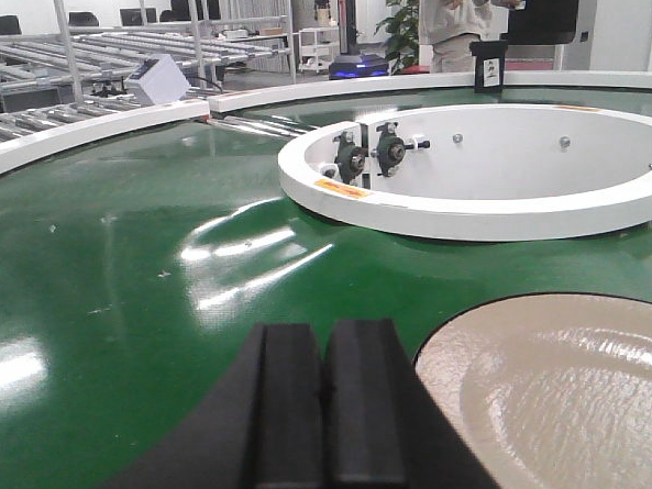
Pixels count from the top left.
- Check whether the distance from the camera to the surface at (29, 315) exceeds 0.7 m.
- No
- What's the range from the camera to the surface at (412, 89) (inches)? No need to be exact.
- Roughly 59 in
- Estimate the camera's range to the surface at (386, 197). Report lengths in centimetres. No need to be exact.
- Roughly 59 cm
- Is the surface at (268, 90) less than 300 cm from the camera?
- Yes
